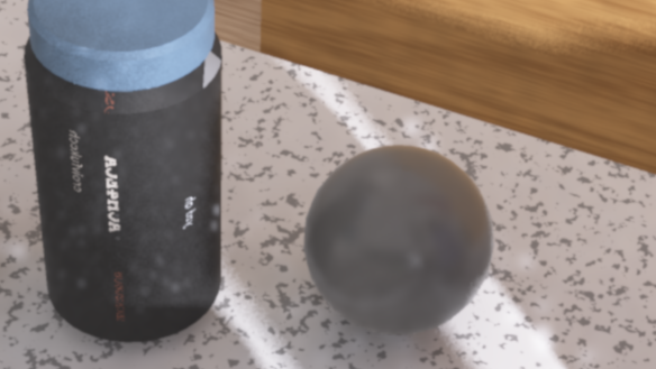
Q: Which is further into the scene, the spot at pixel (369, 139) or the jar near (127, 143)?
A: spot at pixel (369, 139)
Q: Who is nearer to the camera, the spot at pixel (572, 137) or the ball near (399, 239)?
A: ball near (399, 239)
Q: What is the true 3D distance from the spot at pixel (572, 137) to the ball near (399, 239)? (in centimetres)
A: 59.1
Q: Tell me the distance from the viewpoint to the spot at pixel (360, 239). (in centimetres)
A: 52.3
